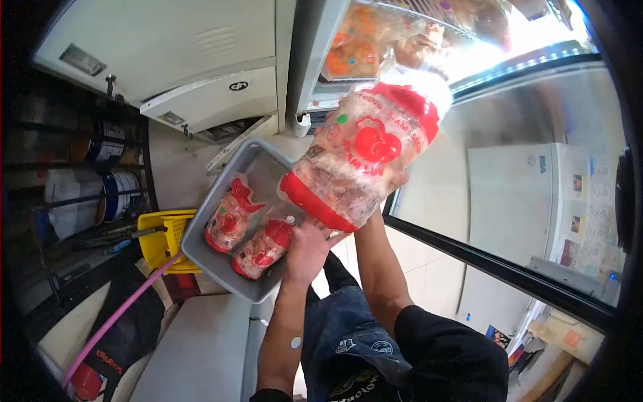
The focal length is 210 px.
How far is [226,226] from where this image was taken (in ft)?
2.025

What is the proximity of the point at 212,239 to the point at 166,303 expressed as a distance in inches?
22.27

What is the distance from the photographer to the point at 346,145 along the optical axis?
0.770 feet

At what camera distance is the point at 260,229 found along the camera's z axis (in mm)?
671

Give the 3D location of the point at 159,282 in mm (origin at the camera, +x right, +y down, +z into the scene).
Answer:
(-819, 431, 776)

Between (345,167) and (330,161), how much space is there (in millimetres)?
18

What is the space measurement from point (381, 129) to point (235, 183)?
50.8 centimetres

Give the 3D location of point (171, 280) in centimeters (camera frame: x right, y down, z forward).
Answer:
(-84.9, 47.1, 91.8)

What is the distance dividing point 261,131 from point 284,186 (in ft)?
1.858

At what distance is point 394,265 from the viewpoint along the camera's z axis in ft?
1.120

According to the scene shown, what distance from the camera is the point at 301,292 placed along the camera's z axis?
1.015 feet

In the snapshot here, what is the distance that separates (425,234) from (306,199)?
1.546ft

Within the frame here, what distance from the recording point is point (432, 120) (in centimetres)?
25.8

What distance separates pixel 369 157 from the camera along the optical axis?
9.04 inches

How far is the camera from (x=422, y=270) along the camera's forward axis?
1.252 metres

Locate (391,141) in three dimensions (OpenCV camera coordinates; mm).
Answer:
(90, -69, 232)

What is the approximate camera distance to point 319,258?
1.113 feet
